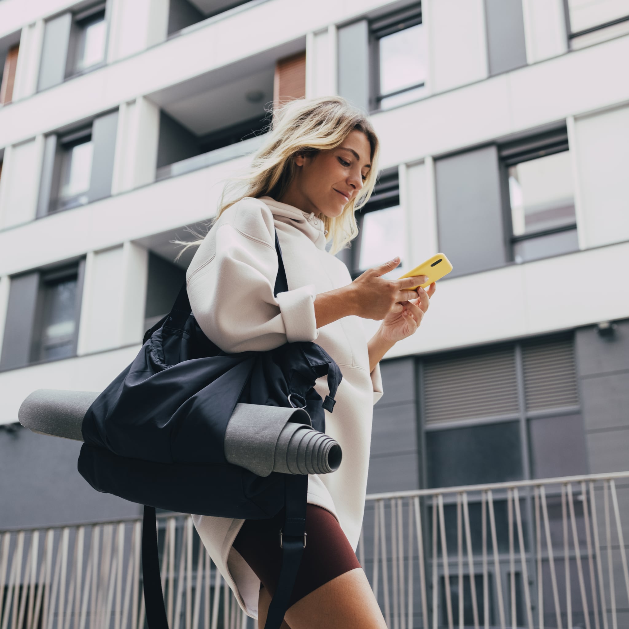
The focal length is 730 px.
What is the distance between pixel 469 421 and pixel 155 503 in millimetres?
7695

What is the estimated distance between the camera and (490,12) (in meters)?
9.95

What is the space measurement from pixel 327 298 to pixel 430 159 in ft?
29.0

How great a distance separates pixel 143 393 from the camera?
1.17 meters

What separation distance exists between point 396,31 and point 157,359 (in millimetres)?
10941

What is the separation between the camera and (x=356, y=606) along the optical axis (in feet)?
3.95

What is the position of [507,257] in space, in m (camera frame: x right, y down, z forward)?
(2.40, -0.71, 9.04)

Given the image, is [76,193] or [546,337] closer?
[546,337]

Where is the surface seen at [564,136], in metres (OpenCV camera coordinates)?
(3.16, -2.25, 9.22)

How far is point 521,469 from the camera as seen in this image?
8.16m

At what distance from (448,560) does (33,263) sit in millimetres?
8972

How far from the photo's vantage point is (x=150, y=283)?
1259 centimetres

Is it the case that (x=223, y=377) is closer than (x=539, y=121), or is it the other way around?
(x=223, y=377)

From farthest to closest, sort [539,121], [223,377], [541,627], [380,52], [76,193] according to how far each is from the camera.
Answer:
[76,193] > [380,52] > [539,121] > [541,627] > [223,377]

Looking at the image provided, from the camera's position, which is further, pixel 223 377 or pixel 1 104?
pixel 1 104

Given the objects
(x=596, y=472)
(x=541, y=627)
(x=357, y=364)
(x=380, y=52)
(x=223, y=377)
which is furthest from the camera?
(x=380, y=52)

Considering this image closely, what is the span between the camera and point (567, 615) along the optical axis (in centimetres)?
656

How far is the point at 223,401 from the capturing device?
1135 millimetres

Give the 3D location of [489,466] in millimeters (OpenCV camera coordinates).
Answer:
(1998, 1741, 8344)

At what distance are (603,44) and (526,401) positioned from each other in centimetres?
448

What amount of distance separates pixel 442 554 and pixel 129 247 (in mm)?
7296

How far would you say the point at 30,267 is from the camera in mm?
13055

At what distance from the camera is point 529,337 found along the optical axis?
27.8 ft
